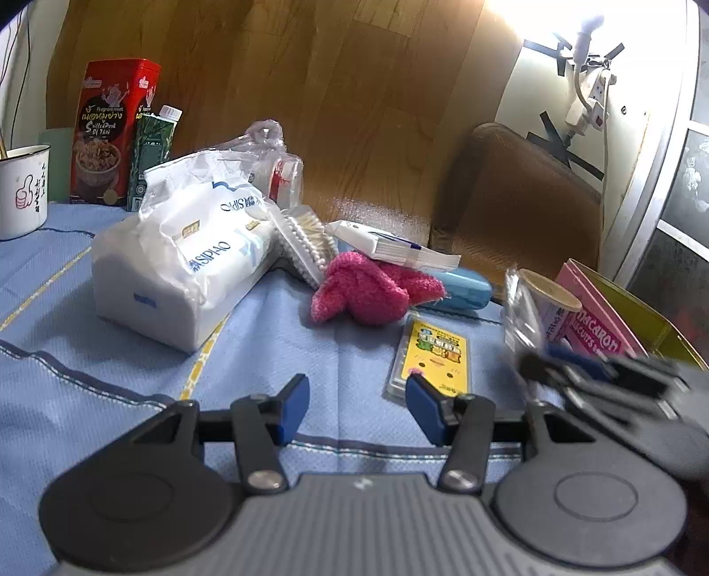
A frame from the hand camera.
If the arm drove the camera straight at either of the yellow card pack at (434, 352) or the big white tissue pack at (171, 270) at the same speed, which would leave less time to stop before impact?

the big white tissue pack

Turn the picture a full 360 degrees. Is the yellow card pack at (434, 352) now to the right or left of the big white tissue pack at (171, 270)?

right

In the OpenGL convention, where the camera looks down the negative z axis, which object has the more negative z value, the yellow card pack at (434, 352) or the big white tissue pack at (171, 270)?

the yellow card pack

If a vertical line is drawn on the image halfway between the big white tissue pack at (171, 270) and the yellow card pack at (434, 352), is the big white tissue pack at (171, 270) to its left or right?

left

